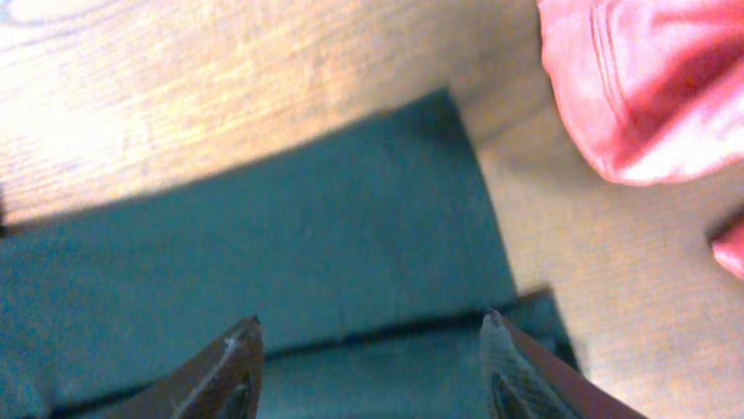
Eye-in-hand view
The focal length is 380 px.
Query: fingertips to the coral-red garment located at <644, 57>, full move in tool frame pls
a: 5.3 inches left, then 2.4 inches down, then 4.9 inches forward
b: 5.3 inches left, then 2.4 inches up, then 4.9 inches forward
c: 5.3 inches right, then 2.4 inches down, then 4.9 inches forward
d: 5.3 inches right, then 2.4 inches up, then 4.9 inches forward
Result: d
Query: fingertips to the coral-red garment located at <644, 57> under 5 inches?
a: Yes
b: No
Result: b
